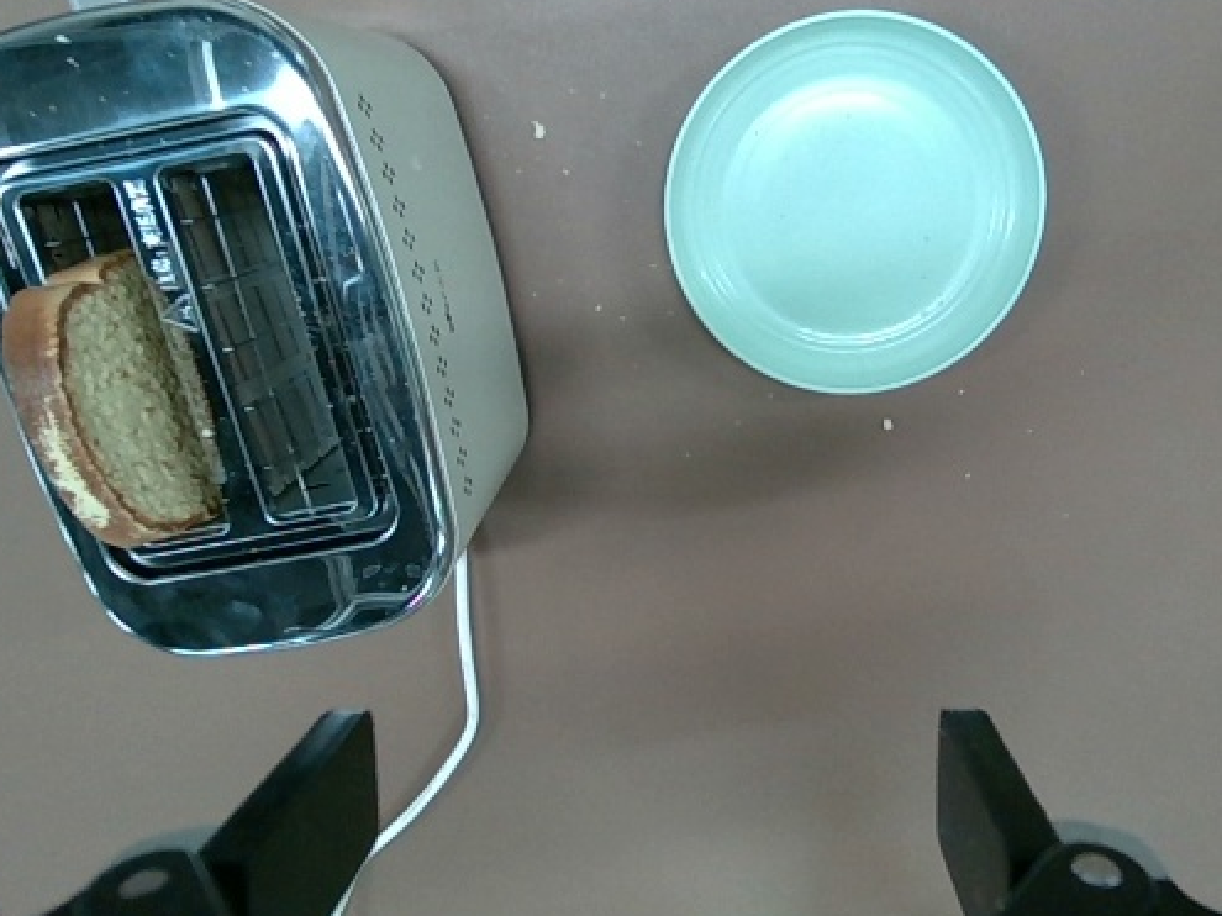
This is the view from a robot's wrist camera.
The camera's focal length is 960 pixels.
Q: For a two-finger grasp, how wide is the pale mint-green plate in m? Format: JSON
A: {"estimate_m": 0.199}
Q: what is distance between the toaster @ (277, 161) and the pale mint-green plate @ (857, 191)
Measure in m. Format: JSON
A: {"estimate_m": 0.293}
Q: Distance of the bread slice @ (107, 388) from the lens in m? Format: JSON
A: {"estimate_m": 0.337}
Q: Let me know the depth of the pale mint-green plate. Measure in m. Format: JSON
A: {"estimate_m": 0.516}
